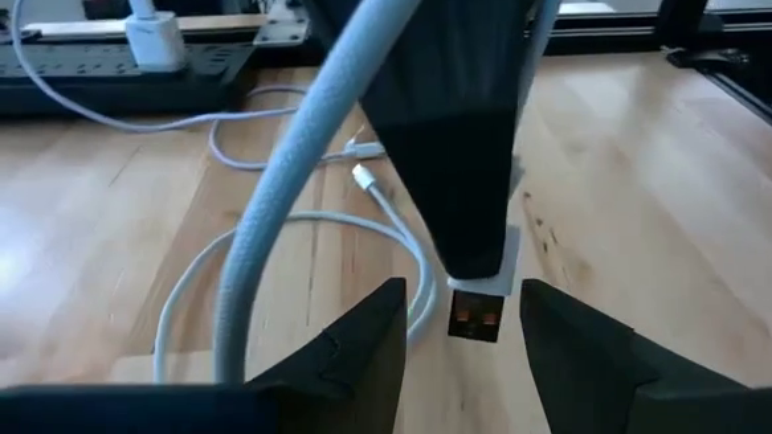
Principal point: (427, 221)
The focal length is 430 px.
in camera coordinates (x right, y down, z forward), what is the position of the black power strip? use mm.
(-269, -119, 343)
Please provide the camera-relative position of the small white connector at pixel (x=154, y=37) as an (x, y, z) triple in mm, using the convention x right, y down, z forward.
(-213, -143, 332)
